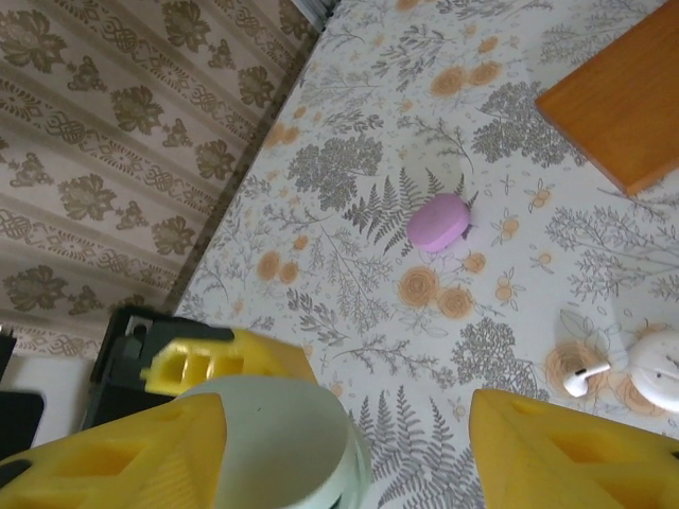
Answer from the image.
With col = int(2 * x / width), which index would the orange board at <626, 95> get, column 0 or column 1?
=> Column 1
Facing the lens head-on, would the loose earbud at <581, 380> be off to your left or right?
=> Left
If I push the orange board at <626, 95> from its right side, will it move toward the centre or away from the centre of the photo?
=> Toward the centre
